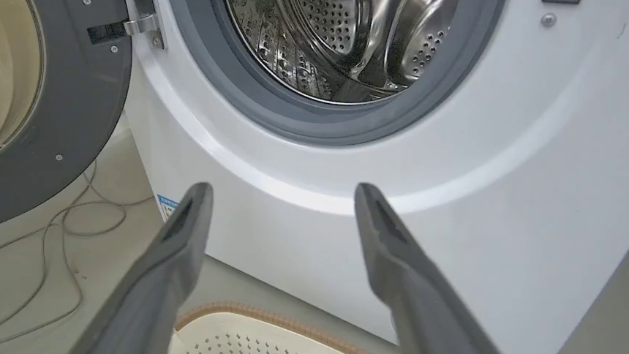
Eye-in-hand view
Q1. Between the washing machine @ [541, 132] and the door @ [80, 95], what's the distance in mm? No need to be exact. Use a full sentence.
A1. The vector from the washing machine @ [541, 132] to the door @ [80, 95] has a length of 466 mm.

Q2. Is distance camera to the door @ [80, 95] smaller than 700 mm? True or false?
A2. true

Q3. How far back from the lens is the spot at [306, 129] in mm? No need to be exact. Use a full sentence.
A3. The depth of the spot at [306, 129] is 403 mm.

Q4. Depth estimate for the spot at [546, 183], please. [mm] No need to be exact. Use a full sentence.
A4. The spot at [546, 183] has a depth from the camera of 297 mm.

Q5. What is the direct line distance between the spot at [628, 44] and the spot at [290, 275] in mm? No need to be exact. Use a full sentence.
A5. Between the spot at [628, 44] and the spot at [290, 275], the distance is 451 mm.

